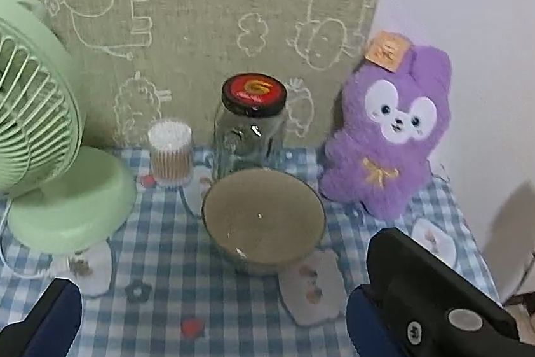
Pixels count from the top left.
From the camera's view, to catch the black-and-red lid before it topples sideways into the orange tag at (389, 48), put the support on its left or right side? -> Right.
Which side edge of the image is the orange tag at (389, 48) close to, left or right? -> Right.
